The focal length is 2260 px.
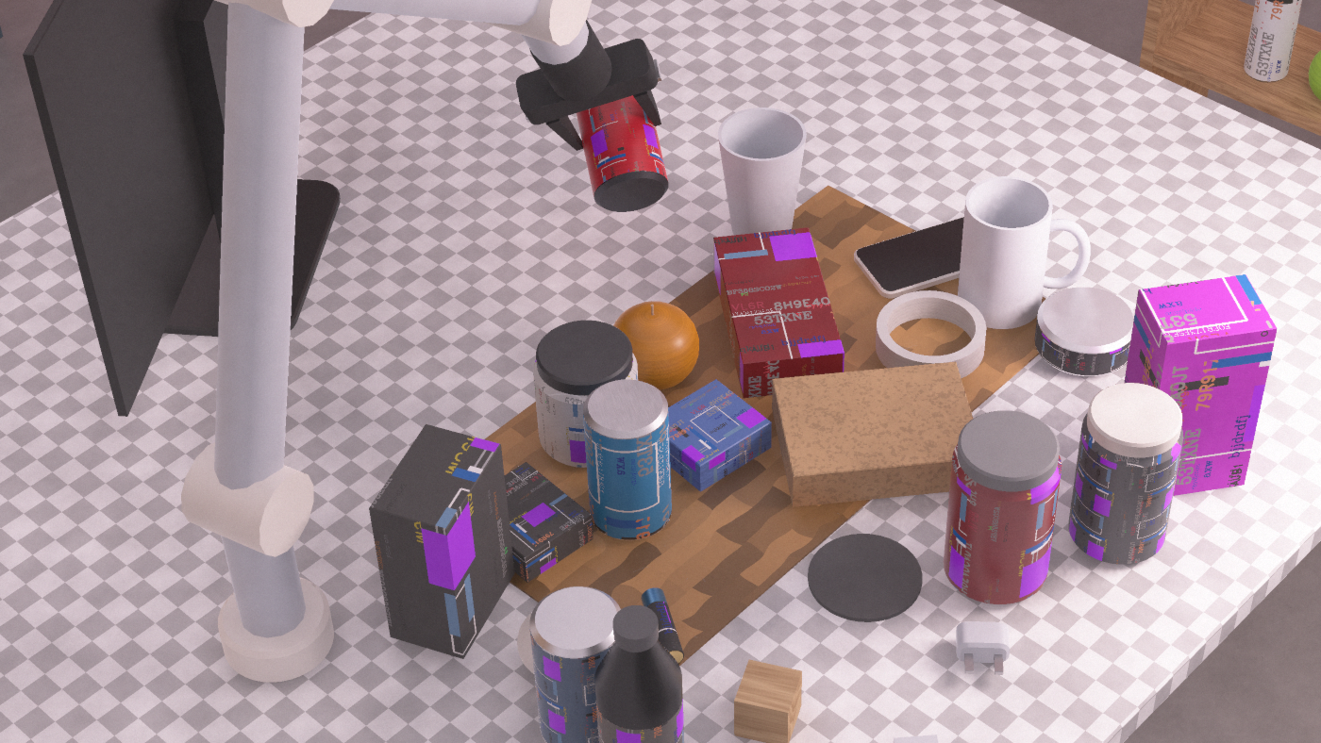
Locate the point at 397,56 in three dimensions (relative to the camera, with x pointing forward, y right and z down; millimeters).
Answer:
(2313, -269, -323)

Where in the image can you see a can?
(627, 459)

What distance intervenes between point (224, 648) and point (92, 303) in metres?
0.285

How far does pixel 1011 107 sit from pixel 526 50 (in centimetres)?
49.6

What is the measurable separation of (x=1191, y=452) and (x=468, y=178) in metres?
0.749

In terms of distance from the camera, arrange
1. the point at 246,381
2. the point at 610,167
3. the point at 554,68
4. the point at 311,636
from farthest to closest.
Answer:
the point at 610,167 > the point at 554,68 > the point at 311,636 > the point at 246,381

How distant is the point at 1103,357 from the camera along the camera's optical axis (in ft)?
6.273

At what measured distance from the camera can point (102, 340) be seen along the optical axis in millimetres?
1772

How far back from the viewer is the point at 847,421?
1847 mm

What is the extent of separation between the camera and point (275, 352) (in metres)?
1.557

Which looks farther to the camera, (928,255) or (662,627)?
(928,255)

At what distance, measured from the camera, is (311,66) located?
7.559ft

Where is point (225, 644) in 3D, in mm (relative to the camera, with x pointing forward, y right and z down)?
(1701, -327, 205)

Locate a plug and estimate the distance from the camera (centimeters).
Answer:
(982,644), 169.2 centimeters

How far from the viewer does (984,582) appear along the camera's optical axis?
172.8cm

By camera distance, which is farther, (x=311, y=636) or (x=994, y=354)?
(x=994, y=354)

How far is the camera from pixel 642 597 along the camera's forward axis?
5.727ft

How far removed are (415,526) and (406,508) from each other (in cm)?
1.5

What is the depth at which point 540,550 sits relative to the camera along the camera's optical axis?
1.764 m
